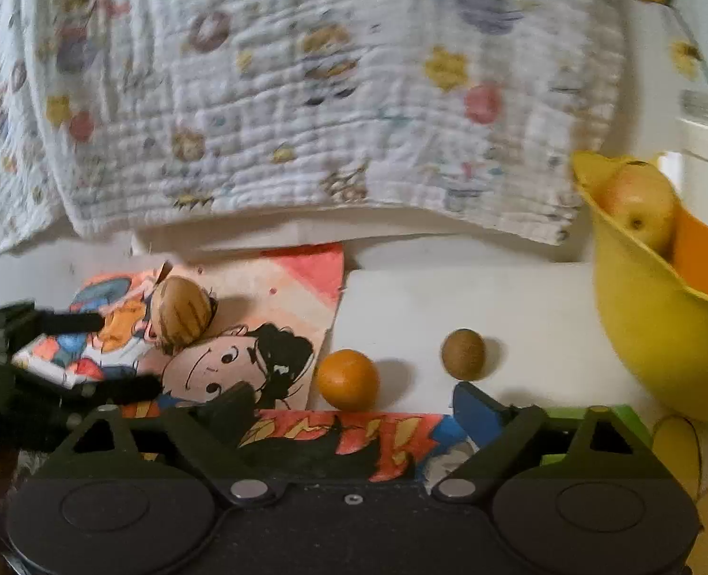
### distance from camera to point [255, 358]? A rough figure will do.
Its depth is about 24 centimeters.

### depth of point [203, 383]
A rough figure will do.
It's 23 centimeters away.

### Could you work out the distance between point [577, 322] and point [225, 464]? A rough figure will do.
Straight line: 24 centimeters.

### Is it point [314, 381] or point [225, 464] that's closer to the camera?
Point [225, 464], I think.

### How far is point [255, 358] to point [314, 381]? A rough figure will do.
About 5 centimeters.

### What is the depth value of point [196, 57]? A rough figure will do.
It's roughly 20 centimeters from the lens.

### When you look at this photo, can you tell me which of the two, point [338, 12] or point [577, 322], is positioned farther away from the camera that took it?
Point [577, 322] is the farther one.

